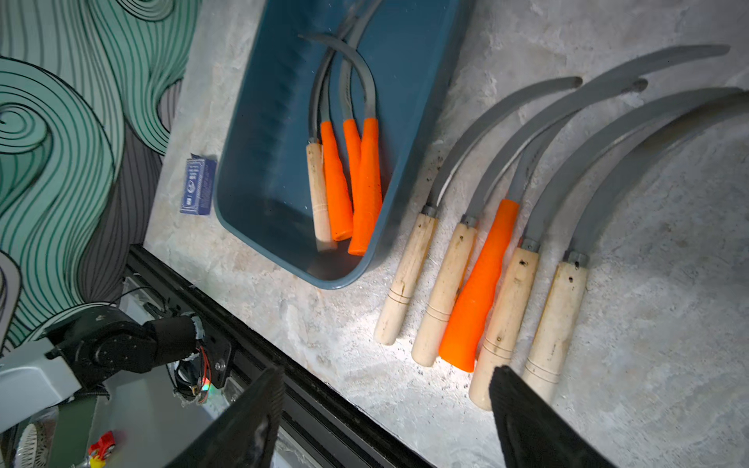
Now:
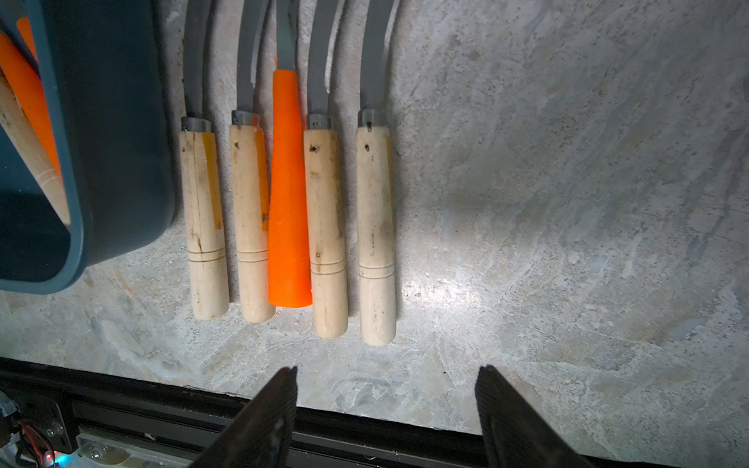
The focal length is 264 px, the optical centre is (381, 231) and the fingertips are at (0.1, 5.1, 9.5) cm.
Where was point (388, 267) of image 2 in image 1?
[558, 375]
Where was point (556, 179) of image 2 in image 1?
out of view
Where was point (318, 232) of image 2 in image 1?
[505, 322]
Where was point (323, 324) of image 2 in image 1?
[482, 394]
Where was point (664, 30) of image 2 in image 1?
out of view
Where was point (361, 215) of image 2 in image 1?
[547, 324]
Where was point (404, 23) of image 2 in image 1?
[623, 201]
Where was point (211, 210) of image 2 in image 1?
[418, 269]
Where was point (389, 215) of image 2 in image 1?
[570, 334]
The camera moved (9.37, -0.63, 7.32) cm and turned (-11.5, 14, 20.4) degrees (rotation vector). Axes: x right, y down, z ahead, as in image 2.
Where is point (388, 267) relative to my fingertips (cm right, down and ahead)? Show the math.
Match in image 1: (558, 375)
Lens distortion: small
Corrected for the turn = (558, 375) rotated by (11.5, -14, -20.4) degrees = (493, 254)
Parallax in x = 493 - 388 = 105 px
Pixels from centre = 493 - 381 = 112 px
Depth = (focal length × move right - pixels from centre × move ahead) / parallax = (264 × 9.37 - 112 × 7.32) / 105 = (2473.68 - 819.84) / 105 = 1653.84 / 105 = 15.8 cm
Right of the camera = (x - centre x) × depth / focal length = (388 - 381) × 15.8 / 264 = 0.4 cm
Down from the camera = (y - centre y) × depth / focal length = (267 - 231) × 15.8 / 264 = 2.2 cm
From the fingertips = (right, down, depth) - fingertips = (0.4, 2.2, 15.8) - (0.1, 5.1, 9.5) = (0.3, -2.9, 6.3) cm
Between the fingers? no
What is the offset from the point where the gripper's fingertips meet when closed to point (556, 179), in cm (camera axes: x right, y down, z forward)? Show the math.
Match in image 1: out of view, so can't triangulate
Estimated depth ≈ 15.2 cm
Right of the camera ≈ 10.1 cm
Down from the camera ≈ -2.8 cm
From the fingertips = (right, down, depth) - fingertips = (10.1, -2.8, 15.2) - (0.1, 5.1, 9.5) = (10.0, -7.9, 5.7) cm
Between the fingers? no
